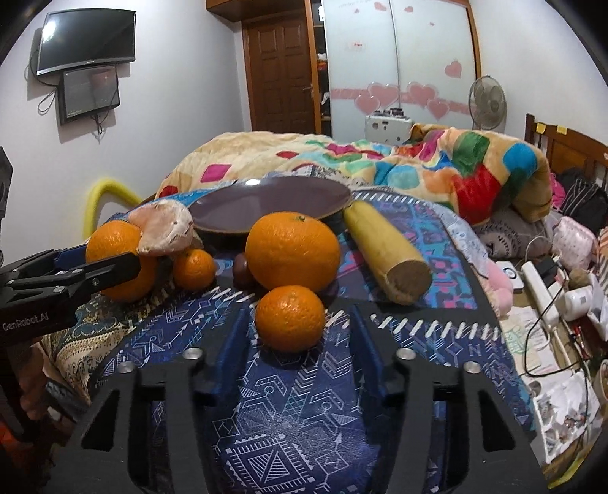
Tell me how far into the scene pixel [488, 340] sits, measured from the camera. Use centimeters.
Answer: Pixel [488, 340] has a depth from the camera of 10.1 centimeters.
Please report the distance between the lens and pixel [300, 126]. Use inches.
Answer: Pixel [300, 126] has a depth from the camera of 96.8 inches.
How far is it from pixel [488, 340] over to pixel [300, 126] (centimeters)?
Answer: The distance separating pixel [488, 340] and pixel [300, 126] is roughly 280.2 centimeters.
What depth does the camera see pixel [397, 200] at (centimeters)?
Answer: Seen from the camera, pixel [397, 200] lies at a depth of 28.0 centimeters.
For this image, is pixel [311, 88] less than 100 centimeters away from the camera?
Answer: no
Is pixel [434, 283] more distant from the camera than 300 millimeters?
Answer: no
